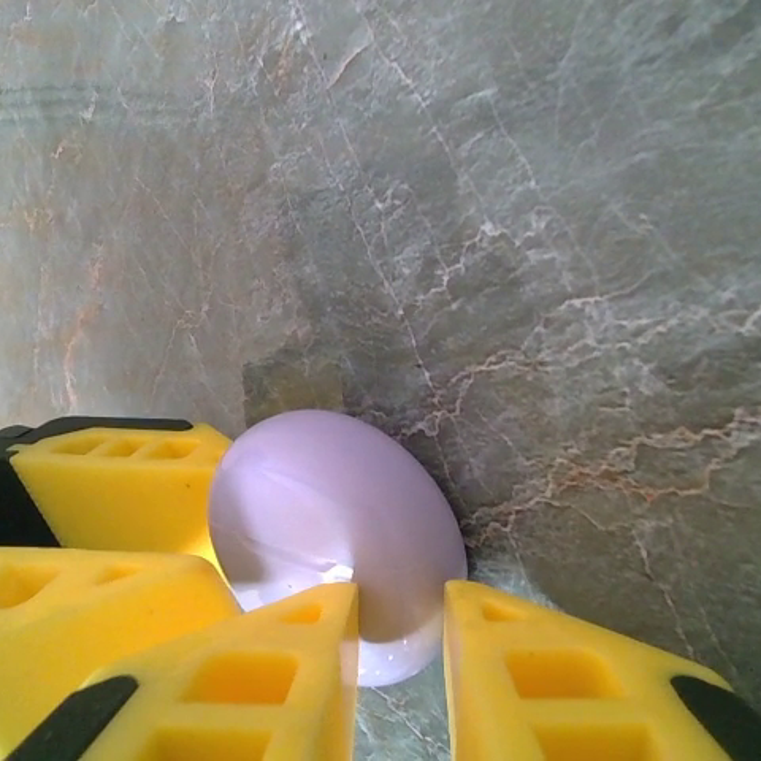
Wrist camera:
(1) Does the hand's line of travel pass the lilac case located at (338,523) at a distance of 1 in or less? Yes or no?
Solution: yes
